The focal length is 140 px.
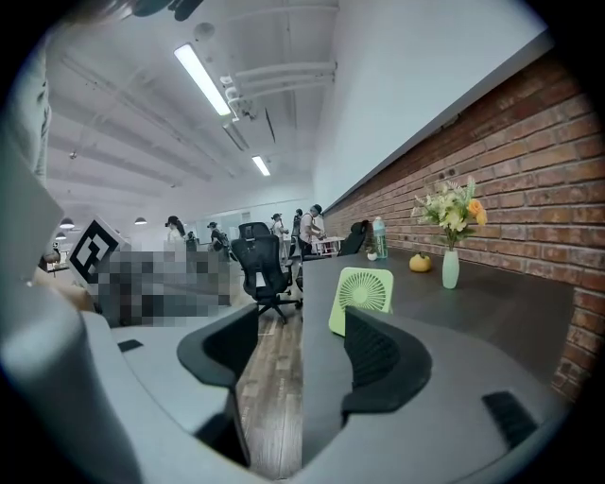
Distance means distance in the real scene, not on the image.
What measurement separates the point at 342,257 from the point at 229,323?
1.101 meters

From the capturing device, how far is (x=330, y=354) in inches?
9.34

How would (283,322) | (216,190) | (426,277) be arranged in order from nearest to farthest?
(426,277) → (283,322) → (216,190)

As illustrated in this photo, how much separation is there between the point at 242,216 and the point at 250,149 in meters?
2.317

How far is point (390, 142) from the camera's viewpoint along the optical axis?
73.9 centimetres

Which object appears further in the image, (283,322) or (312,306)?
(283,322)

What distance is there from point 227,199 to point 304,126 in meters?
3.437

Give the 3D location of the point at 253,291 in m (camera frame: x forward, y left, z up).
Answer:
(1.427, 0.493, -0.582)

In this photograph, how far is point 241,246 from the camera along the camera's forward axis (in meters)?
1.384

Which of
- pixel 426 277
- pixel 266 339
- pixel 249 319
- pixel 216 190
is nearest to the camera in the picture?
pixel 249 319

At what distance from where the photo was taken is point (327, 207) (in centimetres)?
323.0

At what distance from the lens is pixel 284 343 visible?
3.806 ft

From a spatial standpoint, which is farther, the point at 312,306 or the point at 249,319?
the point at 312,306

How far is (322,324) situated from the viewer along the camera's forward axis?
13.49 inches

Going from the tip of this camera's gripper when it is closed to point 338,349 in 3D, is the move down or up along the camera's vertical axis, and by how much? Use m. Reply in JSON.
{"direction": "down", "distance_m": 0.182}

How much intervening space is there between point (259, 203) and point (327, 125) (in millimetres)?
3374

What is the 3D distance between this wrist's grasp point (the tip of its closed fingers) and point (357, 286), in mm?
257

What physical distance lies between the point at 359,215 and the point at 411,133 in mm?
1306

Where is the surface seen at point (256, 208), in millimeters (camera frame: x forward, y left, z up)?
(4708, 1482, 974)

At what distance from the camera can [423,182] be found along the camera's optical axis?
68.7 cm

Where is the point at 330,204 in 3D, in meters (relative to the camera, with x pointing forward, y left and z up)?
(2.887, -0.626, 0.671)

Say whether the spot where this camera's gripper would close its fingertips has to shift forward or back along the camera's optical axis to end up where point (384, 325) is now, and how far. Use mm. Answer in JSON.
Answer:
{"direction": "back", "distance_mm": 49}

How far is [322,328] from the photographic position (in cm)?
32.8

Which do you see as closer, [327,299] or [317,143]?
[327,299]

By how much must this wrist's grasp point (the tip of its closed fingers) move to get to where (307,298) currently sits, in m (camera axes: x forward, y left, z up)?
(0.409, -0.035, -0.179)

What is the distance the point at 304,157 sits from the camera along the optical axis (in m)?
3.902

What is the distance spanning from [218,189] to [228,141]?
199.1 cm
